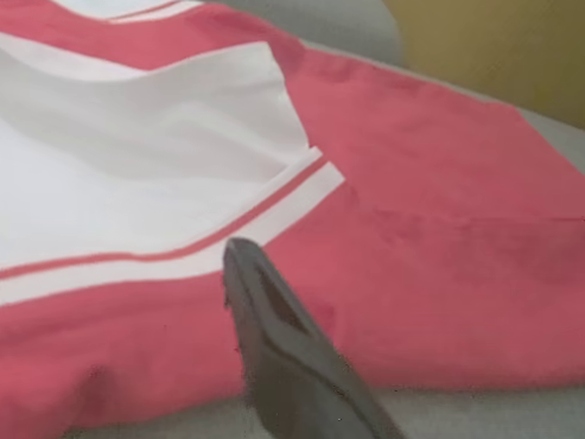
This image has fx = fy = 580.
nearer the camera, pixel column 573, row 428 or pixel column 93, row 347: pixel column 93, row 347
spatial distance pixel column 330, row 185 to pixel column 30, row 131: 117 mm
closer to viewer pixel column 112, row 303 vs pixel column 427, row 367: pixel column 112, row 303
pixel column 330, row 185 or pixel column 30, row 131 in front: pixel column 30, row 131
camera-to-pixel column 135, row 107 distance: 215 mm
